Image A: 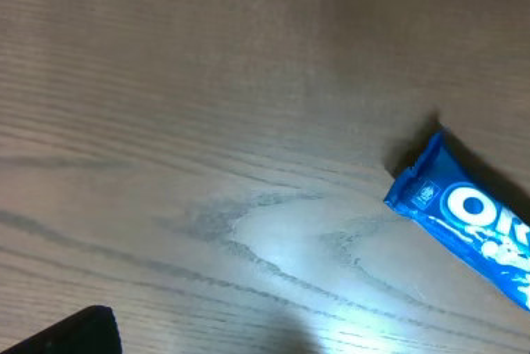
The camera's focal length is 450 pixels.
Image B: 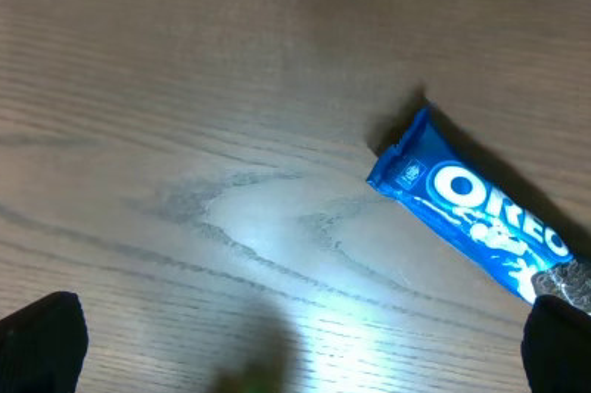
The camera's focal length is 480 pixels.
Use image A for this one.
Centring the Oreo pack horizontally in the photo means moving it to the left.
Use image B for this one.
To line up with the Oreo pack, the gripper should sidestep right.
